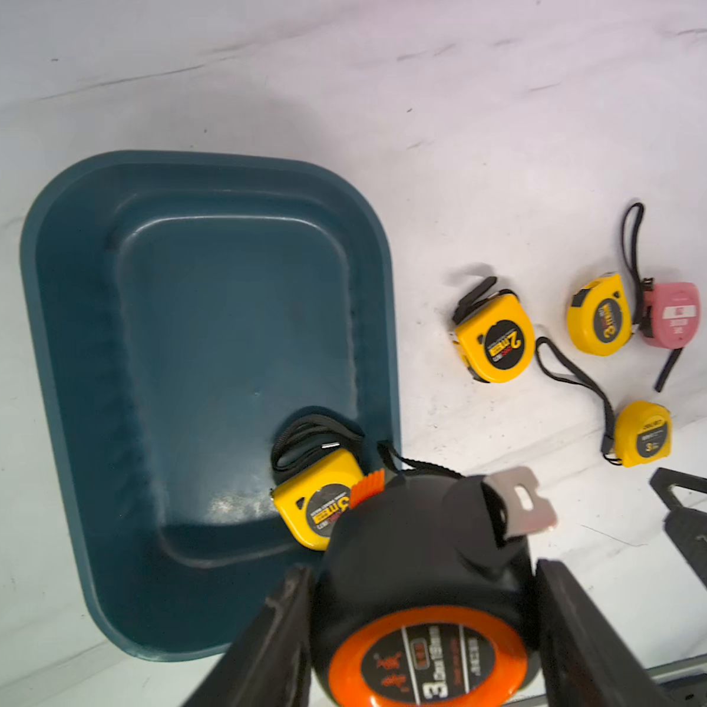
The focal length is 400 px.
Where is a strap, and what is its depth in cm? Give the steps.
Pixel: (316, 433)
Edge pixels: (270, 456), (354, 431)
Apparent span = sqrt((354 - 270)^2 + (456 - 431)^2) = 88 px
Actual span: about 5.9 cm
Distance = focal length * actual span / apparent span = 400 * 5.9 / 88 = 26.8 cm
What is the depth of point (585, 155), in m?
0.331
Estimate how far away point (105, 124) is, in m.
0.220
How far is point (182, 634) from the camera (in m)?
0.225
